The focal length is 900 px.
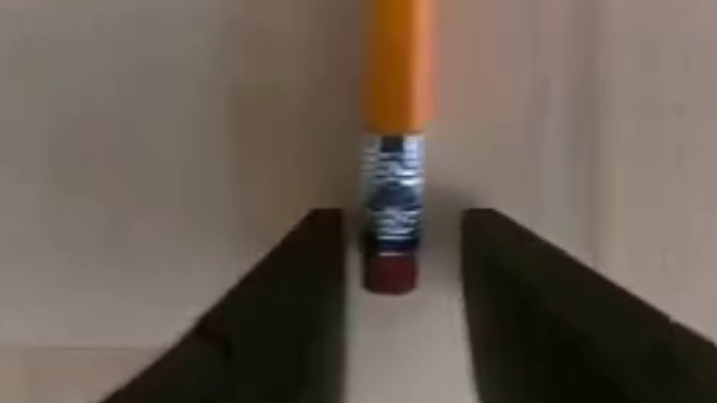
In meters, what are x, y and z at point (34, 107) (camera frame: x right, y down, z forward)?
(-0.039, -0.011, 0.106)

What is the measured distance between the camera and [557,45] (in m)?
0.100

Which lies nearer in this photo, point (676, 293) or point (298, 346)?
point (298, 346)

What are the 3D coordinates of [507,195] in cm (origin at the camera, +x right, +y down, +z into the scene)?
(1.7, -0.1, 10.6)

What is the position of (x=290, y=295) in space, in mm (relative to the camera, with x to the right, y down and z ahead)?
(-6, 8, 81)

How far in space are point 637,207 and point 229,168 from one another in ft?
0.156

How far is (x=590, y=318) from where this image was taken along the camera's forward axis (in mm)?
77

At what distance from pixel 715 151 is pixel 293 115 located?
48mm

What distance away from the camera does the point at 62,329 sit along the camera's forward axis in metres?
0.116

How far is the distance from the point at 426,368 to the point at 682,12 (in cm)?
5.2

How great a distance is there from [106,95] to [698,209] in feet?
0.229

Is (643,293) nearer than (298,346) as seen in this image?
No

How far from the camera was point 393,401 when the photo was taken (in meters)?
0.116

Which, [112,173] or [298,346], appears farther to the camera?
[112,173]

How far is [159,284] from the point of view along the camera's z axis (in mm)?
113

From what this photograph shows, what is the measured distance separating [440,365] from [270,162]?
33mm

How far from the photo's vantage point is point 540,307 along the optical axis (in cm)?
8.0

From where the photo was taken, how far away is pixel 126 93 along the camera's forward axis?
0.344 feet

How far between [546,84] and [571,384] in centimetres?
4.0

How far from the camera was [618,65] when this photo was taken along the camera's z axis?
0.100m

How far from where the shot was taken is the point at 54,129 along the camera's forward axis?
107mm
